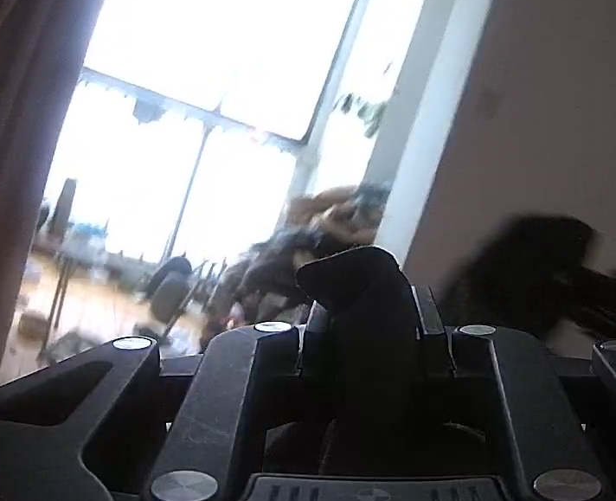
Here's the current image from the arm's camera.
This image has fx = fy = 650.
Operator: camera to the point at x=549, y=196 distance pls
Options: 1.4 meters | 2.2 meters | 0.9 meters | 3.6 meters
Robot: 2.2 meters
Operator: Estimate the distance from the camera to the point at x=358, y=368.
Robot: 0.1 meters
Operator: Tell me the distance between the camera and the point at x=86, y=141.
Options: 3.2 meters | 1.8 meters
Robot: 3.2 meters
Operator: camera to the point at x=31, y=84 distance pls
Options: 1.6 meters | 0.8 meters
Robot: 1.6 meters
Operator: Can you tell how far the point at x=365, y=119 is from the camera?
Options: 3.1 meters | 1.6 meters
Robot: 3.1 meters
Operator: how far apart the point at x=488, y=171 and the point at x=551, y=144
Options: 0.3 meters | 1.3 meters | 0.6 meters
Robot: 0.3 meters
